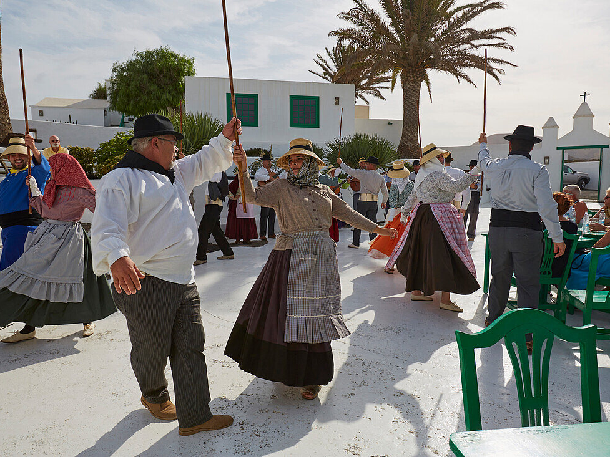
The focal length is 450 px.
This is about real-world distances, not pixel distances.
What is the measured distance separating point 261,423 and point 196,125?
1058cm

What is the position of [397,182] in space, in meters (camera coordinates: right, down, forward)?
(1.71, -0.84, 8.22)

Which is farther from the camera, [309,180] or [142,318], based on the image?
[309,180]

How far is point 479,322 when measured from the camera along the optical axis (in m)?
4.64

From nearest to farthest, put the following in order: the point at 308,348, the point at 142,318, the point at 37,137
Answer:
the point at 142,318
the point at 308,348
the point at 37,137

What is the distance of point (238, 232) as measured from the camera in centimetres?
963

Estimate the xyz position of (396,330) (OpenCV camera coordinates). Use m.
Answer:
(0.90, 1.01, 4.37)

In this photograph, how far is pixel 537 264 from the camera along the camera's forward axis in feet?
13.0

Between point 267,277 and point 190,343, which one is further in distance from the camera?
point 267,277

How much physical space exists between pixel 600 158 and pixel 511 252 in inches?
694

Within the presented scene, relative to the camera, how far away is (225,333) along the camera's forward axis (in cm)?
430

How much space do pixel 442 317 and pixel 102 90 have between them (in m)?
47.7

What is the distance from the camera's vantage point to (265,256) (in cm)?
820

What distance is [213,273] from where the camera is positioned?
22.4 ft

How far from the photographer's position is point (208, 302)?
5.30 meters

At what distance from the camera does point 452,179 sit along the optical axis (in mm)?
4921

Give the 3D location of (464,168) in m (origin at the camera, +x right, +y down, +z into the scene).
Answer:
(8.36, -3.14, 23.18)

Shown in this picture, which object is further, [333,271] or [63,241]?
[63,241]

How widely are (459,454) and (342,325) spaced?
1.84 meters

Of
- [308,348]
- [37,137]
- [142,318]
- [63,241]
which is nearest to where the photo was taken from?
[142,318]

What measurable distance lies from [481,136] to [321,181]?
4.29 meters

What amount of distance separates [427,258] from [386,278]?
5.46 ft

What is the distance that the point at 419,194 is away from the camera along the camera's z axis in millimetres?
5242
